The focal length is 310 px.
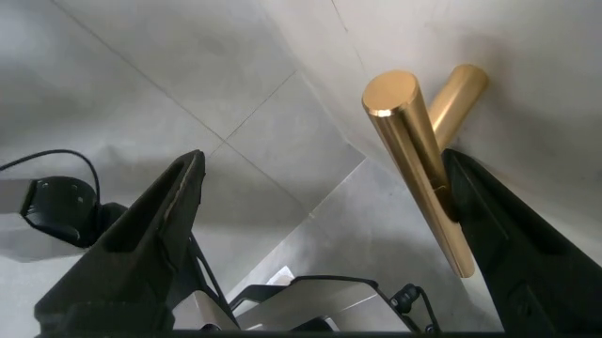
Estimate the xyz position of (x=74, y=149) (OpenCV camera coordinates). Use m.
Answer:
(-0.375, -0.030, 0.513)

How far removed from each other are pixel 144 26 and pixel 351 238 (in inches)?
25.32

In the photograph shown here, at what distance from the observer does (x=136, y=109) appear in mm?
521

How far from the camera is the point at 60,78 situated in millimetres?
449

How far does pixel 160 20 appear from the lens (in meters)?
0.46

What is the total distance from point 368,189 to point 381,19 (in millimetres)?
644

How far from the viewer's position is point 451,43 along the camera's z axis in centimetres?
19.8

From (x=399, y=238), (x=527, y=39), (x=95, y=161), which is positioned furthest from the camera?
(x=399, y=238)

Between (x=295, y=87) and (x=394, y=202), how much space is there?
0.39m

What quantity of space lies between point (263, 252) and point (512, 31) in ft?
2.80

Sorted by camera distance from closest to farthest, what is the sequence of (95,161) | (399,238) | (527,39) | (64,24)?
(527,39) < (64,24) < (95,161) < (399,238)

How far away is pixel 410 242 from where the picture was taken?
0.73 m

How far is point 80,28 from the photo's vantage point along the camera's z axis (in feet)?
1.40

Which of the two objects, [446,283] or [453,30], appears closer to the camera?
[453,30]

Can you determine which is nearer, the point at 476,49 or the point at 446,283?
the point at 476,49

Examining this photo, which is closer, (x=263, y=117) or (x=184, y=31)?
(x=184, y=31)

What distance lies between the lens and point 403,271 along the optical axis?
707 mm

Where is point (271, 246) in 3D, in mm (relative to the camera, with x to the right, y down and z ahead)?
(-85, 234, 919)

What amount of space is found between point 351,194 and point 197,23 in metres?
0.57

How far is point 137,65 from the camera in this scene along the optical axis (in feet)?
1.59

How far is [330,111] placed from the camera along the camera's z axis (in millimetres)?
691

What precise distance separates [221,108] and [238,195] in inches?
9.20

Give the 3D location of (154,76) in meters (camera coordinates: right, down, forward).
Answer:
(-0.238, -0.149, 0.505)
